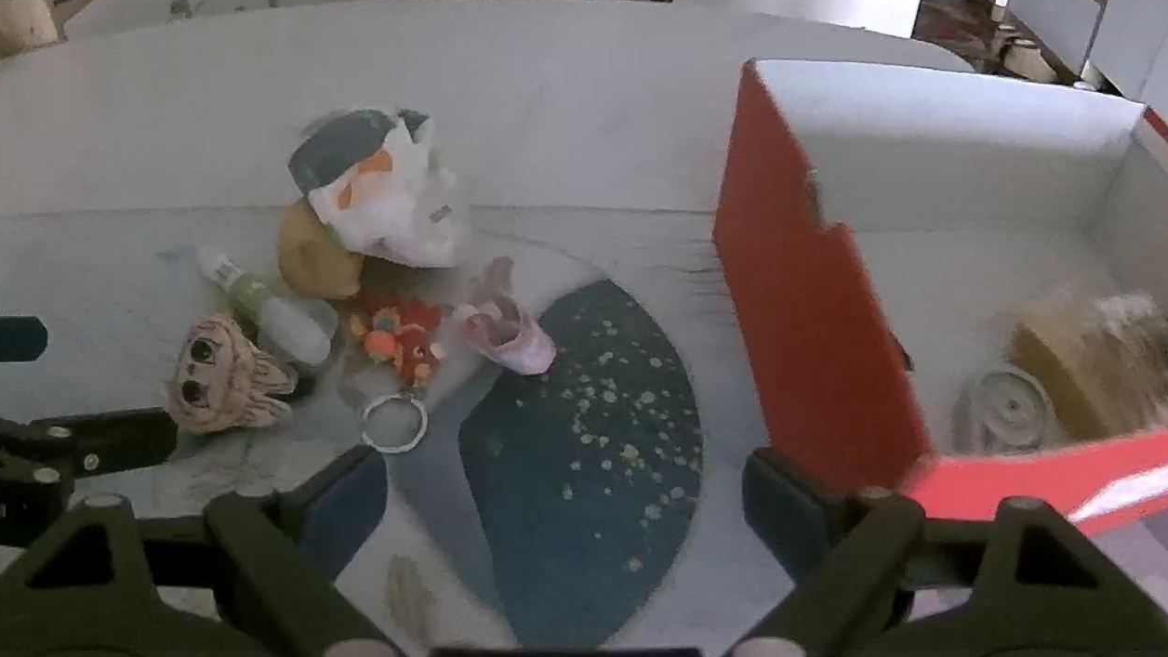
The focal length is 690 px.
Operator: The dark mat at x=583, y=462: how wide? Report lengths in millimeters.
Robot: ~99 millimeters.
Operator: How far is the white bag at x=388, y=211 from where the picture was taken? Report lengths in millimeters.
Robot: ~295 millimeters.
